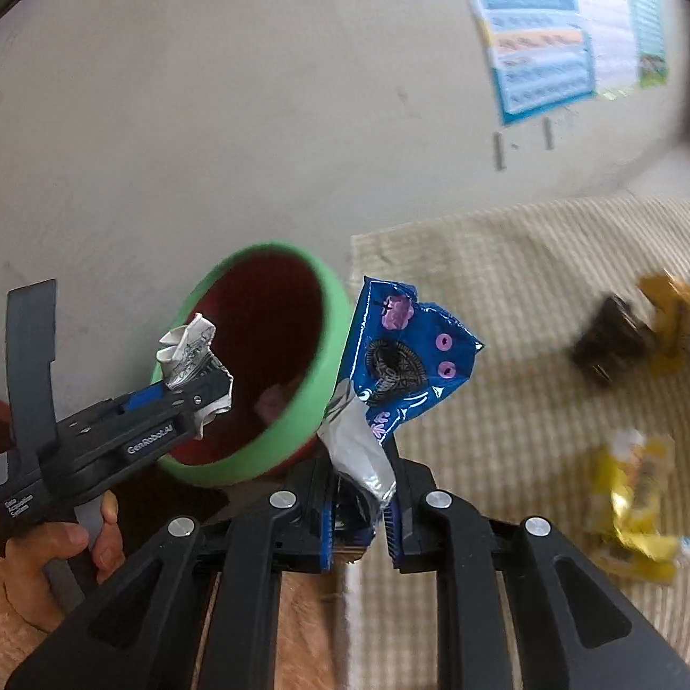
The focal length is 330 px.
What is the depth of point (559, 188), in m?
0.631
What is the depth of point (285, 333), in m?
0.425
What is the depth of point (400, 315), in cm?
12.4
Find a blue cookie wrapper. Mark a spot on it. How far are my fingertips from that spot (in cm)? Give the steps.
Where the fingertips would meet: at (358, 449), depth ~ 12.9 cm
Blue cookie wrapper: at (408, 355), depth ~ 12.4 cm
Forward = object depth - fingertip depth = 12.4 - 12.9 = -0.5 cm
Right of the fingertips ~ 1.9 cm
Down from the fingertips ~ -3.8 cm
Total distance = sqrt(forward**2 + right**2 + down**2) = sqrt((-0.5)**2 + 1.9**2 + (-3.8)**2) = 4.3 cm
